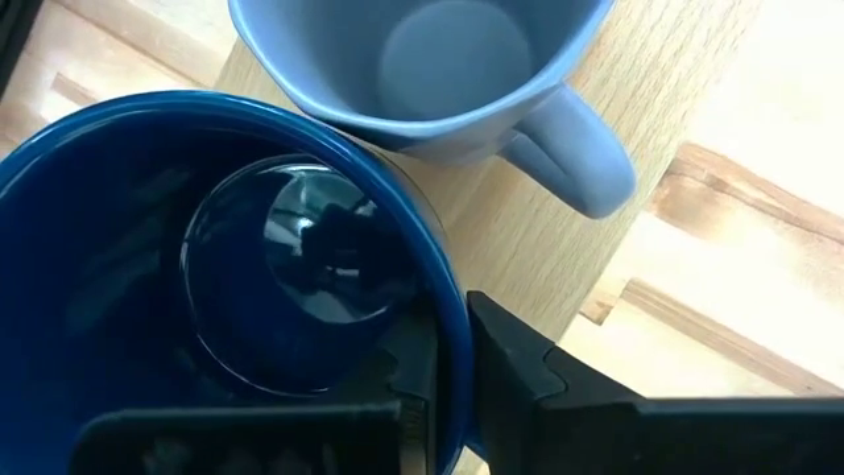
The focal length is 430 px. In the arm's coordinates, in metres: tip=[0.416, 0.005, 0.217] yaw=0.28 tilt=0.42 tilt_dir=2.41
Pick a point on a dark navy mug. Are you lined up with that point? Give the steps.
Dark navy mug: pixel (160, 239)
Where the gripper would land: (487, 278)
Offset right in the image ≈ -0.099 m
Offset up in the image ≈ 0.017 m
Image right, in the arm's axes = (cos(yaw), sin(yaw)) = (cos(0.28), sin(0.28)) = (0.961, 0.276)
Image up, in the arm's axes = (-sin(yaw), cos(yaw)) = (-0.276, 0.961)
Move = offset right · image right + offset up · image up = -0.099 · (0.961, 0.276) + 0.017 · (-0.276, 0.961) = (-0.100, -0.011) m
Goal = tip + move = (0.416, 0.005) + (-0.100, -0.011) = (0.316, -0.006) m
Length of the move = √((-0.100)² + (-0.011)²) = 0.101 m
Lined up (within 0.02 m)? 0.101 ≥ 0.02, so no
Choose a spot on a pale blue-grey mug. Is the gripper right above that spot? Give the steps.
Pale blue-grey mug: pixel (429, 74)
Where the gripper would land: (487, 278)
Offset right in the image ≈ -0.022 m
Offset up in the image ≈ 0.085 m
Image right, in the arm's axes = (cos(yaw), sin(yaw)) = (cos(0.28), sin(0.28)) = (0.961, 0.276)
Image up, in the arm's axes = (-sin(yaw), cos(yaw)) = (-0.276, 0.961)
Move = offset right · image right + offset up · image up = -0.022 · (0.961, 0.276) + 0.085 · (-0.276, 0.961) = (-0.045, 0.076) m
Goal = tip + move = (0.416, 0.005) + (-0.045, 0.076) = (0.371, 0.081) m
Length of the move = √((-0.045)² + 0.076²) = 0.088 m
Lined up (within 0.02 m)? 0.088 ≥ 0.02, so no
